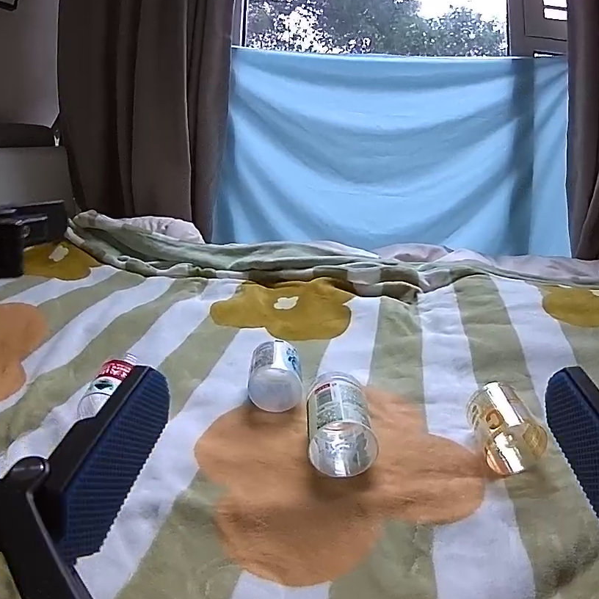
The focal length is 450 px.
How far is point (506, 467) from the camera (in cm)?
36.1
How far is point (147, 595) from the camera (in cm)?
21.0
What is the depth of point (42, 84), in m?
1.15
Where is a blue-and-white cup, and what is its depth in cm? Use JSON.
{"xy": [275, 376], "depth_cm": 47.8}
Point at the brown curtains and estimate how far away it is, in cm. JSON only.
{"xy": [148, 37], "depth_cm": 108.5}
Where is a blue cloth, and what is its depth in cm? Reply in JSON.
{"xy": [389, 154], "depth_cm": 131.4}
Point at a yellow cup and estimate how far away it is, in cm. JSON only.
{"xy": [503, 429], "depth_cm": 35.7}
